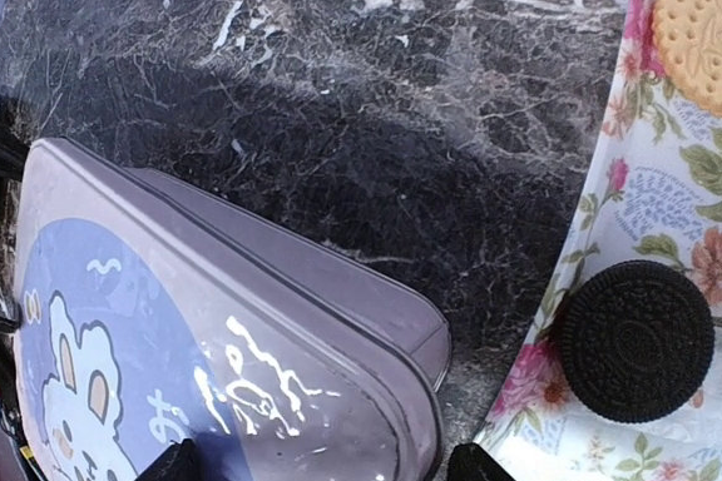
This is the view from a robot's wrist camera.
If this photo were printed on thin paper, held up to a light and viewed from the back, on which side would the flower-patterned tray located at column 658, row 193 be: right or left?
left
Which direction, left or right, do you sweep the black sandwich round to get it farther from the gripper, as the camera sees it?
right
